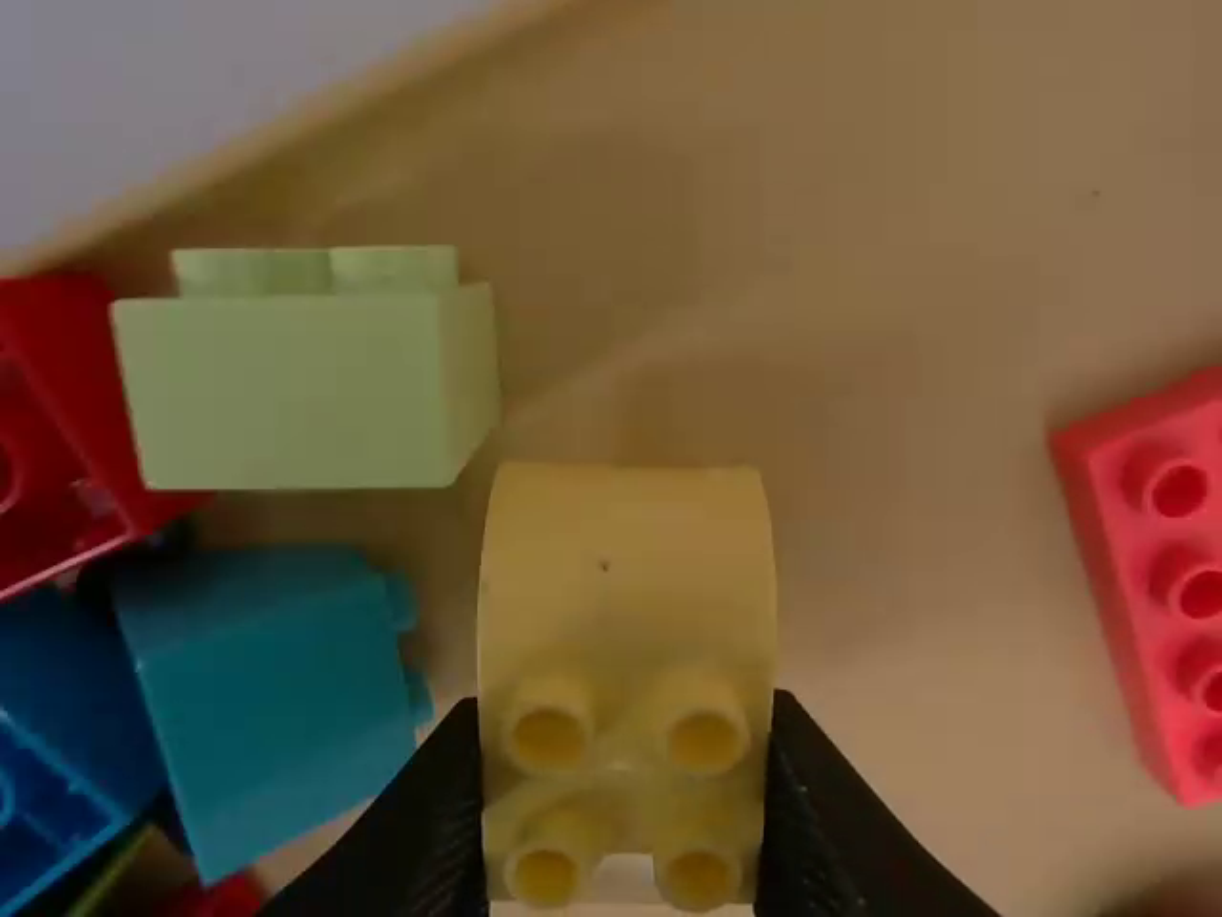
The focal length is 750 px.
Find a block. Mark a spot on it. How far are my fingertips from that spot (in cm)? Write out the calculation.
Where the fingertips would meet: at (631, 736), depth ≈ 9.5 cm
Block: at (625, 577), depth ≈ 8.1 cm
Ahead = object depth - fingertip depth = 8.1 - 9.5 = -1.4 cm
Right of the fingertips ≈ -0.1 cm
Down from the fingertips ≈ -2.2 cm
Distance = √(ahead² + right² + down²) = √((-1.4)² + (-0.1)² + (-2.2)²) = 2.6 cm
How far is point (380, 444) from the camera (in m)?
0.077
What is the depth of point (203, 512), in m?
0.112
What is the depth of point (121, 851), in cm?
10.5
